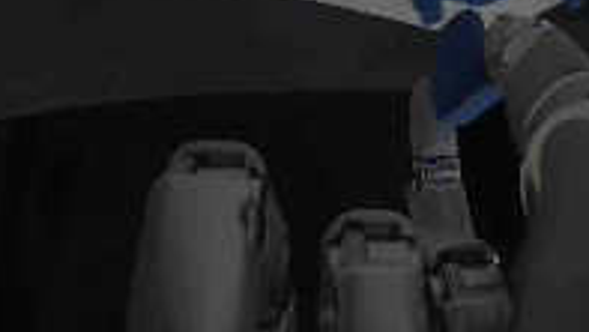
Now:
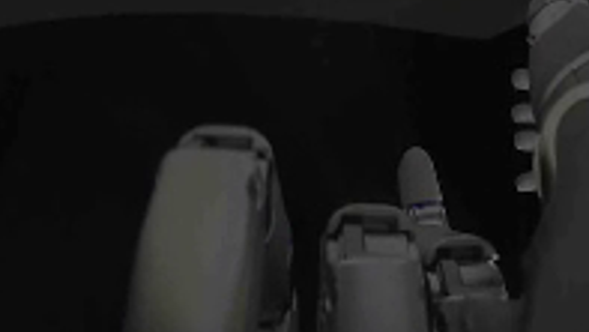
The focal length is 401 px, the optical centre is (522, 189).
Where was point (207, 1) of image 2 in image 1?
[285, 82]
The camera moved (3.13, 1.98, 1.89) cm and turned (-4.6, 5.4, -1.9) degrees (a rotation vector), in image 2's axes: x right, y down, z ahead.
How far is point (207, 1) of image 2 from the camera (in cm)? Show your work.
Same point in image 1: (285, 82)
Lens distortion: too large to triangulate
Depth by eye ≈ 24.7 cm
